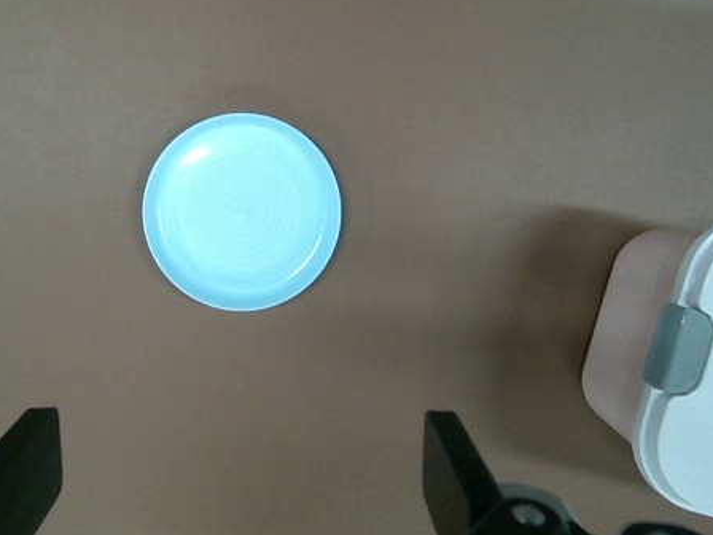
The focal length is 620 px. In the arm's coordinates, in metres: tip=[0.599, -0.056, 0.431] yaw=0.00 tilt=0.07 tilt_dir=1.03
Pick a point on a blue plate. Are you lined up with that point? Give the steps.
Blue plate: at (241, 193)
Spot straight below the gripper: (254, 266)
Gap right in the picture ≈ -0.011 m
Gap up in the picture ≈ 0.070 m
Picture right, in the arm's axes = (cos(yaw), sin(yaw)) = (cos(0.00), sin(0.00)) = (1.000, 0.000)
Picture up, in the arm's axes = (-sin(yaw), cos(yaw)) = (0.000, 1.000)
Move = gap right · picture right + gap up · picture up = -0.011 · (1.000, 0.000) + 0.070 · (0.000, 1.000) = (-0.011, 0.070) m
New position = tip + move = (0.599, -0.056) + (-0.011, 0.070) = (0.588, 0.014) m
Length of the move = √((-0.011)² + 0.070²) = 0.071 m
Lined up (within 0.02 m)? 0.071 ≥ 0.02, so no
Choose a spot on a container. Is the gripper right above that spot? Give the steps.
Container: at (683, 371)
Spot straight below the gripper: (254, 266)
Gap right in the picture ≈ 0.320 m
Gap up in the picture ≈ -0.070 m
Picture right, in the arm's axes = (cos(yaw), sin(yaw)) = (cos(0.00), sin(0.00)) = (1.000, 0.000)
Picture up, in the arm's axes = (-sin(yaw), cos(yaw)) = (0.000, 1.000)
Move = gap right · picture right + gap up · picture up = 0.320 · (1.000, 0.000) + (-0.070) · (0.000, 1.000) = (0.320, -0.070) m
New position = tip + move = (0.599, -0.056) + (0.320, -0.070) = (0.919, -0.126) m
Length of the move = √(0.320² + (-0.070)²) = 0.328 m
Lined up (within 0.02 m)? 0.328 ≥ 0.02, so no
